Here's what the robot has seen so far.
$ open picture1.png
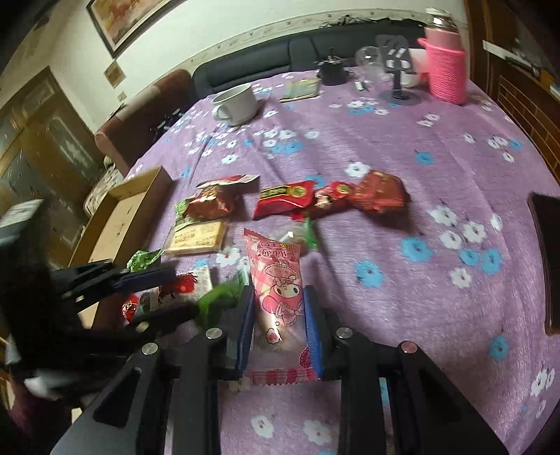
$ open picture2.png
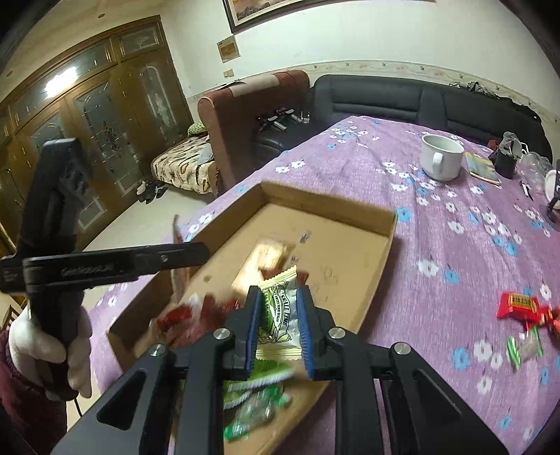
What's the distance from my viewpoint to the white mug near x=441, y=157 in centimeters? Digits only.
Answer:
25.2
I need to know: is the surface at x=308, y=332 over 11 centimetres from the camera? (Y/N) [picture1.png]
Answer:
N
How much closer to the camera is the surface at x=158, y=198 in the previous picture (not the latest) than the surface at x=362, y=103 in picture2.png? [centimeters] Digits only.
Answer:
89.6
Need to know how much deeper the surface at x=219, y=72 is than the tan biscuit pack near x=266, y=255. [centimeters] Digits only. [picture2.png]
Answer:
174.1
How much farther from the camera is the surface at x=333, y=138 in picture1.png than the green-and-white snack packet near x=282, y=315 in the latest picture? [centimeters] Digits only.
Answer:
14.7
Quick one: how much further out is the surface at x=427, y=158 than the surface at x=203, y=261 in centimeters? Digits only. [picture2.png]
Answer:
12.8
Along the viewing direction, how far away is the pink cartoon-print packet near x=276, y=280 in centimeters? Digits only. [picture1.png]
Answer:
11.1
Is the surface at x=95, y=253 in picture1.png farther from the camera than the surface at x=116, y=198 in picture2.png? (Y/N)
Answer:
N
